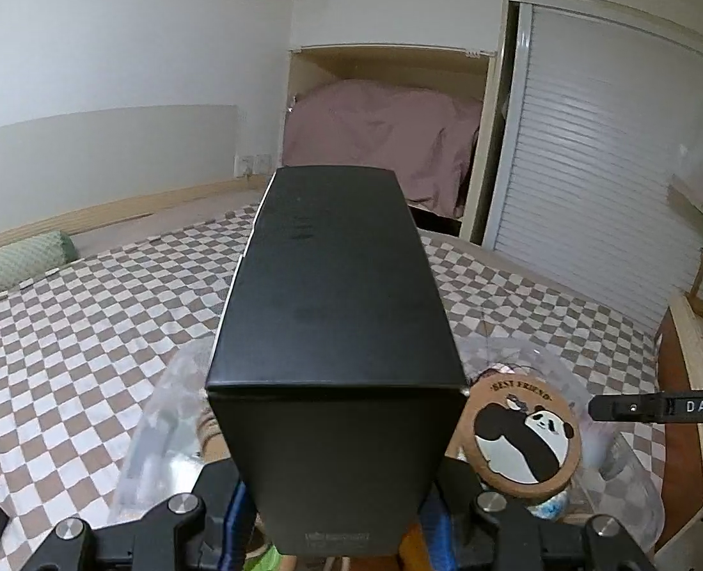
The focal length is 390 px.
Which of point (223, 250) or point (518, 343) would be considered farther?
point (223, 250)

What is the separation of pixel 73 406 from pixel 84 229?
747 mm

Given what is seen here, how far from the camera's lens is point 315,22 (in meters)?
1.239

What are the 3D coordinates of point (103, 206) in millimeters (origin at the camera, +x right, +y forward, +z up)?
(-748, 1015, 263)

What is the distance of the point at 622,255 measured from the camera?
35.70 inches

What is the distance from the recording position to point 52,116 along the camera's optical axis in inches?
30.56

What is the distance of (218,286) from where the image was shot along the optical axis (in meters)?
0.833

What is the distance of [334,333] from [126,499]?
8.69 inches

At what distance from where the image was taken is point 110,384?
0.516 meters

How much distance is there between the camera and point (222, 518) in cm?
6.8

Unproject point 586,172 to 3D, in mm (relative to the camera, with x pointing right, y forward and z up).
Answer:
(645, 914, 327)

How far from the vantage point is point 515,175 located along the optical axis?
1052mm

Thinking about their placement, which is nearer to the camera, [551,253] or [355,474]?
[355,474]

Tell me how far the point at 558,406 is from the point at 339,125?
129.0 centimetres

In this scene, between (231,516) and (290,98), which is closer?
(231,516)

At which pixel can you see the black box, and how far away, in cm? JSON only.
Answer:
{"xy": [338, 337], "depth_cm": 6.5}

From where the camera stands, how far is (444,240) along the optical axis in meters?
1.163

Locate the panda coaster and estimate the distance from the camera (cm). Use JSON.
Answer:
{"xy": [526, 440], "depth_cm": 23.1}

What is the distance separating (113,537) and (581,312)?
1028mm
